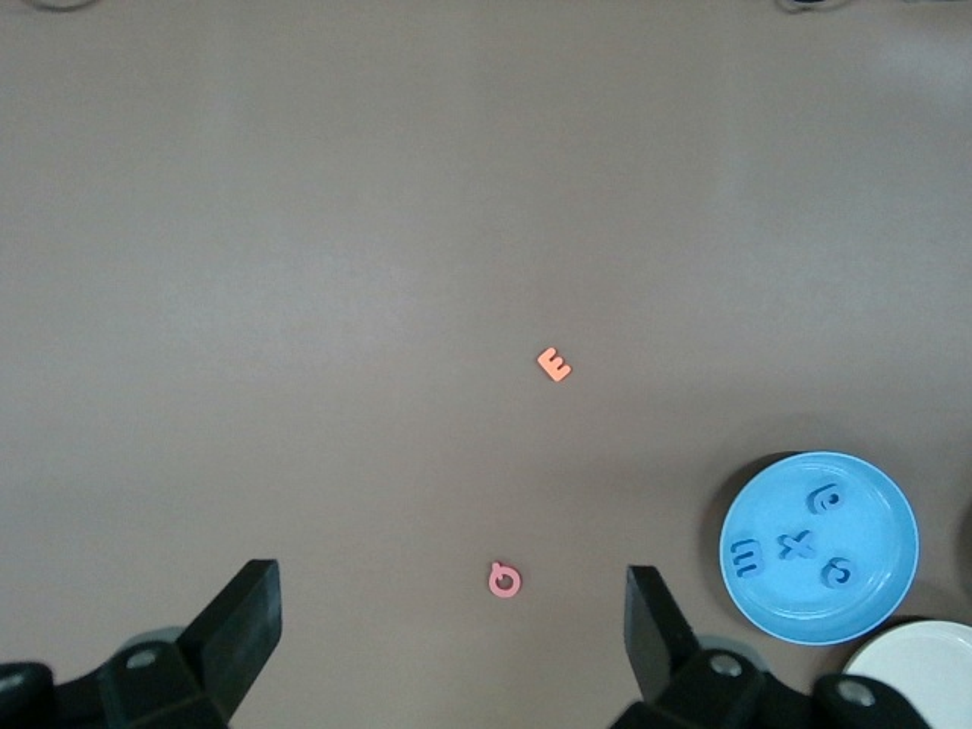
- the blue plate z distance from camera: 60 centimeters
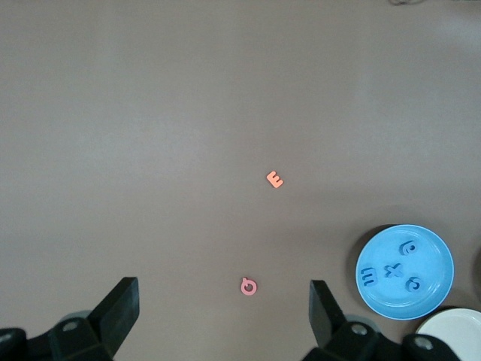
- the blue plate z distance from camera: 60 centimeters
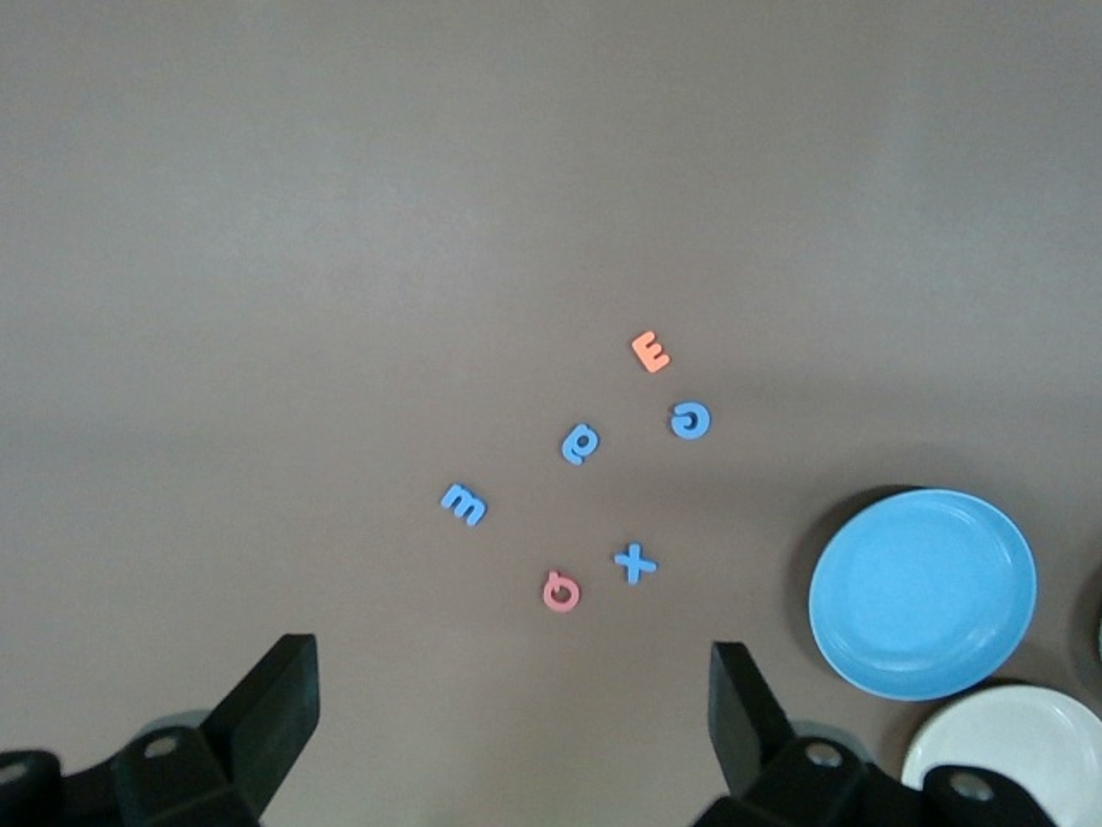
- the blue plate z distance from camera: 60 centimeters
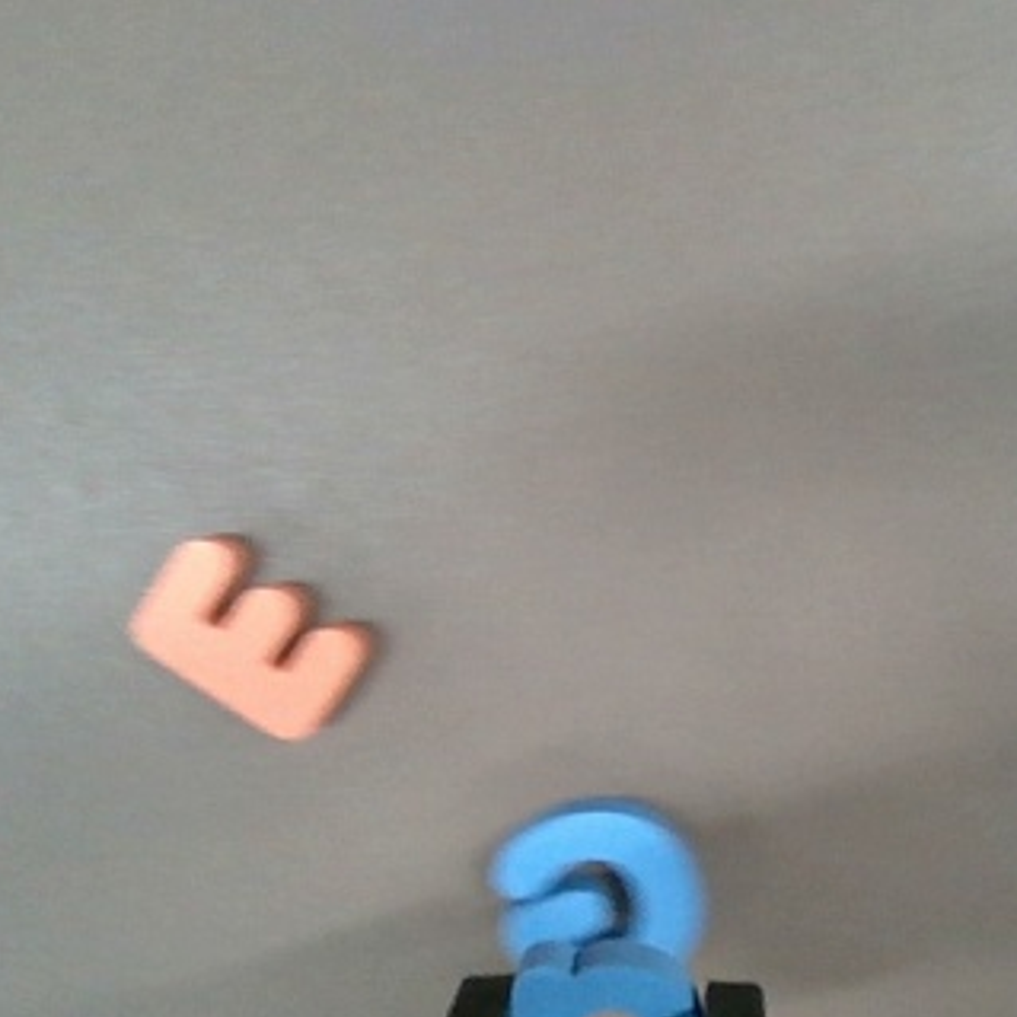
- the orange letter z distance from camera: 19 centimeters
